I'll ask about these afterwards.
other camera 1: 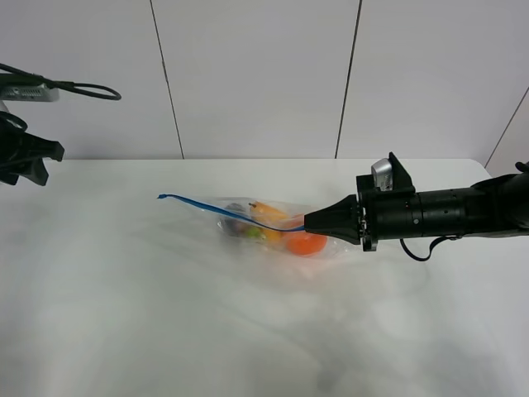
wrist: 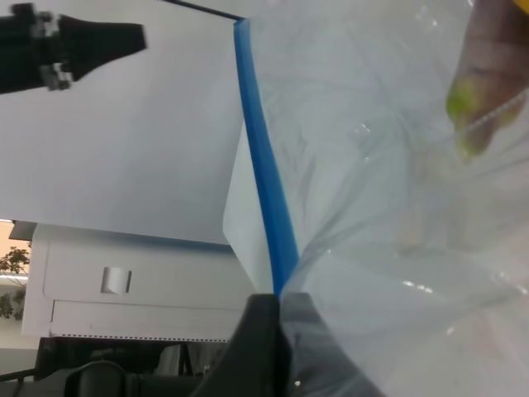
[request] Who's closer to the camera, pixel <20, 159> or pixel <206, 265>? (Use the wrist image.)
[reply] pixel <20, 159>
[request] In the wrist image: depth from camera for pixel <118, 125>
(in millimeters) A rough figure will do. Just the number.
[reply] 794
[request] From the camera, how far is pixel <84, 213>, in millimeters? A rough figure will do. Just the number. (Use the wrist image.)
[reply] 850
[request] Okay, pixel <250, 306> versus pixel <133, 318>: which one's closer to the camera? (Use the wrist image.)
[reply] pixel <250, 306>
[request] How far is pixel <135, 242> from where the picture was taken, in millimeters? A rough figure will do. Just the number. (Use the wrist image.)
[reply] 1367
